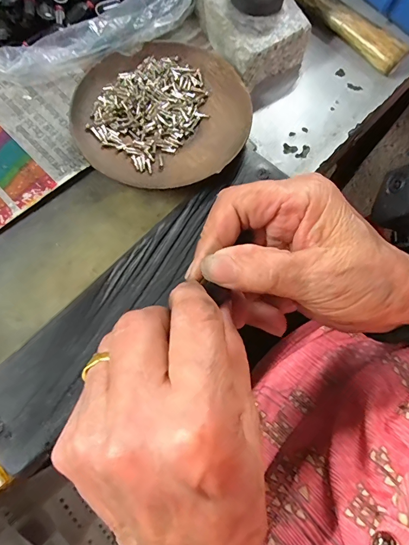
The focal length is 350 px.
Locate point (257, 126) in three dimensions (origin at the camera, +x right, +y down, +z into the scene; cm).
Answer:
(3.8, -10.4, 25.2)

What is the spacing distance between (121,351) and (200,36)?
0.260 metres

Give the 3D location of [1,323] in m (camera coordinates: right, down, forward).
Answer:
(-0.115, 0.029, 0.202)

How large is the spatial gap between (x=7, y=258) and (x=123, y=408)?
14.6 centimetres

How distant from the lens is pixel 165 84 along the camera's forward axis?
243mm

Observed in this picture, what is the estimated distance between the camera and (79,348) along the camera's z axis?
0.192 m

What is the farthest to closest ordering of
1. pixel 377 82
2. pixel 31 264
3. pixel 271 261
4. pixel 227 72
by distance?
pixel 377 82 → pixel 227 72 → pixel 31 264 → pixel 271 261

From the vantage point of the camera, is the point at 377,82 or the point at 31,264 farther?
the point at 377,82

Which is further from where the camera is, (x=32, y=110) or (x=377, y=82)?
(x=377, y=82)

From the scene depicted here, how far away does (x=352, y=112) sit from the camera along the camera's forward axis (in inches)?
10.29

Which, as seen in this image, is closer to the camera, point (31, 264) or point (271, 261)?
point (271, 261)

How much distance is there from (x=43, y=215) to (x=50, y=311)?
2.40 inches

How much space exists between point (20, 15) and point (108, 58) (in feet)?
0.244

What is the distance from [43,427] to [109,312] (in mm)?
65

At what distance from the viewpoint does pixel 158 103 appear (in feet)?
0.782

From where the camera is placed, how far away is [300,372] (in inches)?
10.88

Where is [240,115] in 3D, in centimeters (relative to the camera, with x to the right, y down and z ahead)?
(2.3, -10.4, 23.4)

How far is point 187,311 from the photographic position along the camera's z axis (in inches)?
5.11

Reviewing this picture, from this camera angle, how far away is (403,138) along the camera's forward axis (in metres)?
1.075

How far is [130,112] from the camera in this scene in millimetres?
234

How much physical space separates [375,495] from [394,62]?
27.8 centimetres

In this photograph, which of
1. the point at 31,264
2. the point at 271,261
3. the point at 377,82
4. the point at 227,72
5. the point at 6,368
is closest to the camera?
the point at 271,261

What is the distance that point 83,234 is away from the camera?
0.721 ft
